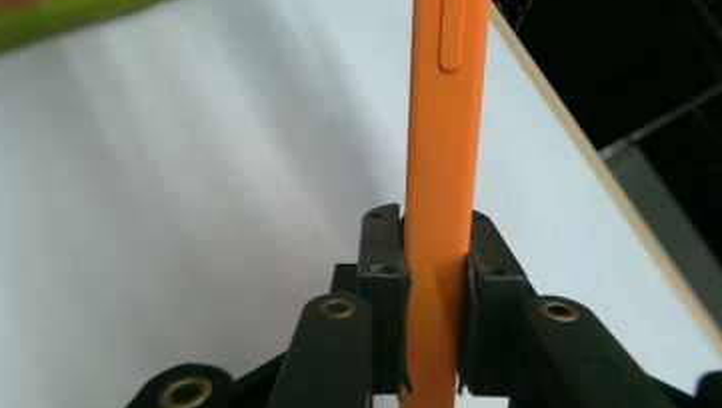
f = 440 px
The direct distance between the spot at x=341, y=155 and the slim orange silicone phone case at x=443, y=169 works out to 12 cm.
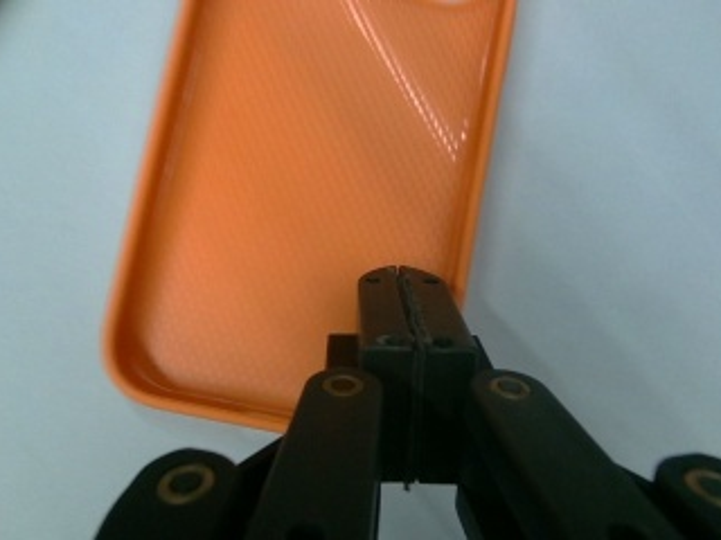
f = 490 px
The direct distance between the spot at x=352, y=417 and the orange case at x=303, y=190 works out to 7 cm.
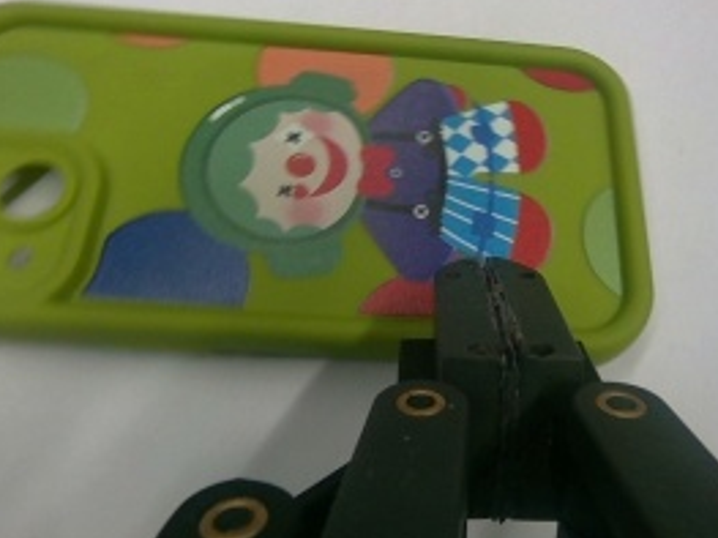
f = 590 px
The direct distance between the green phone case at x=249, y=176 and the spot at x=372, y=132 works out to 3 cm.
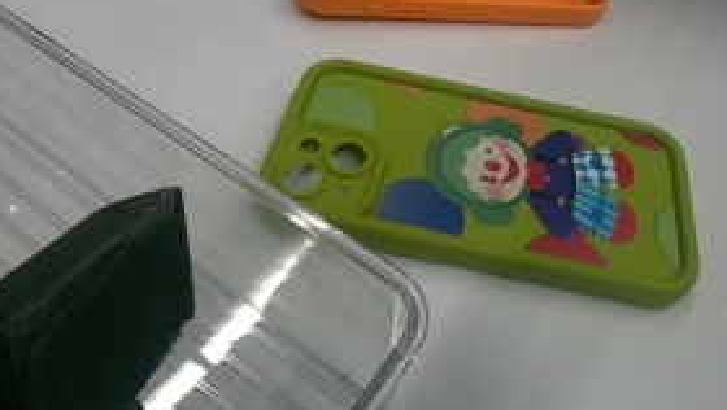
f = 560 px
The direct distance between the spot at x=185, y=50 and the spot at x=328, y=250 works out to 11 cm.
